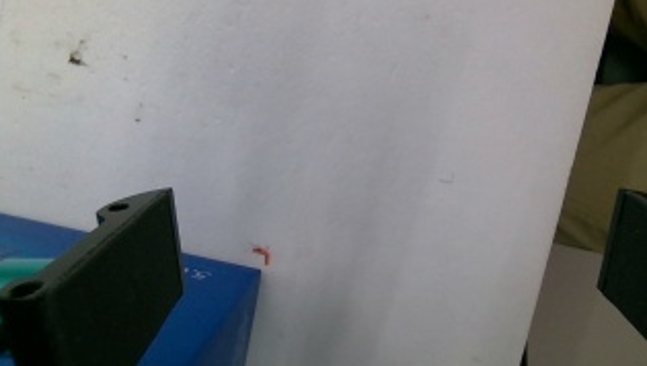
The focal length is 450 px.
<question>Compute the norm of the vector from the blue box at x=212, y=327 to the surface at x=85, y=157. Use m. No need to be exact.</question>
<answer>0.13 m.</answer>
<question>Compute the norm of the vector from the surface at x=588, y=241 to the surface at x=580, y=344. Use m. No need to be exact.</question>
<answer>0.53 m.</answer>
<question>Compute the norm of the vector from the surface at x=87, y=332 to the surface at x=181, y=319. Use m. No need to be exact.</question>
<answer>0.10 m.</answer>
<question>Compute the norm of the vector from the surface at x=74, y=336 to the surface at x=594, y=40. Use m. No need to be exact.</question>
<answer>0.24 m.</answer>
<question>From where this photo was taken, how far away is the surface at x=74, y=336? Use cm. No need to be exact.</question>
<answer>7 cm.</answer>
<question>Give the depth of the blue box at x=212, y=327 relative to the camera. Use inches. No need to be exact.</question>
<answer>7 in.</answer>
